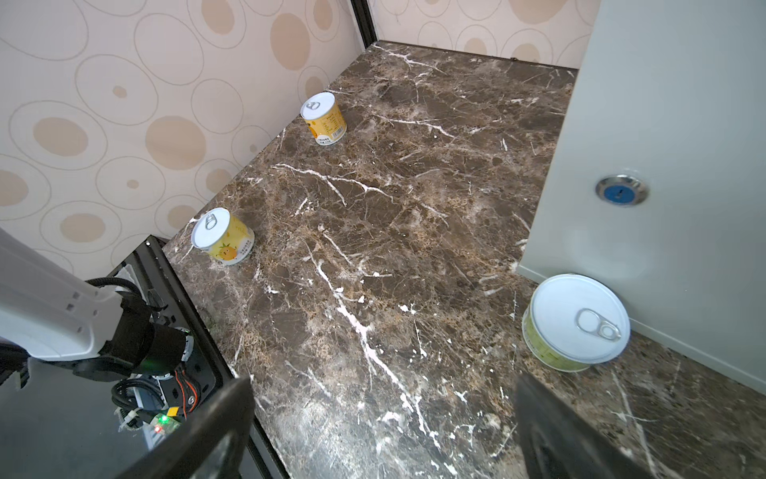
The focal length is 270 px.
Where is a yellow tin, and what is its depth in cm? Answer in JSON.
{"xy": [323, 118], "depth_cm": 52.2}
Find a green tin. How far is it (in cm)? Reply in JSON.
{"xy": [577, 323], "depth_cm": 24.1}
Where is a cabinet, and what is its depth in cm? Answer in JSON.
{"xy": [663, 124], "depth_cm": 13.2}
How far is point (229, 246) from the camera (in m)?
0.454
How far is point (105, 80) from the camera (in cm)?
45.3
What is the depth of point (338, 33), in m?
0.714
